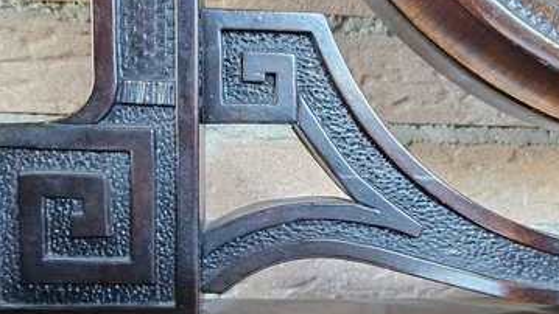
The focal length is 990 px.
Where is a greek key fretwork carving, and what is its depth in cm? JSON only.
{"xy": [78, 227], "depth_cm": 53.4}
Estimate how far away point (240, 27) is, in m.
0.538
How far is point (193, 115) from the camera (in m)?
0.536
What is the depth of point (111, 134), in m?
0.531
